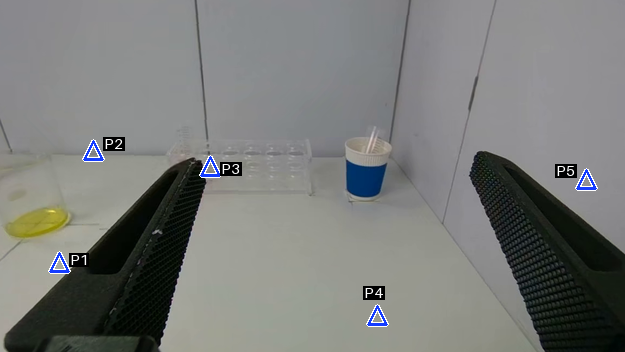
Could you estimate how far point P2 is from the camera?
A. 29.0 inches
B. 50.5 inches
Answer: A
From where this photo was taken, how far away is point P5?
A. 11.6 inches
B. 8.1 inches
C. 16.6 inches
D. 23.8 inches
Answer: A
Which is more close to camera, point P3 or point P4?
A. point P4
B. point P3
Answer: A
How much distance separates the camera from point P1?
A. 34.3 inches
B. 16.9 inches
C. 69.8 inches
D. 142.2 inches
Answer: B
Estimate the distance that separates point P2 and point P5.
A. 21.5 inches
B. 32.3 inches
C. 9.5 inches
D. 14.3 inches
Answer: B
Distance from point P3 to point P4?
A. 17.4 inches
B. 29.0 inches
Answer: A
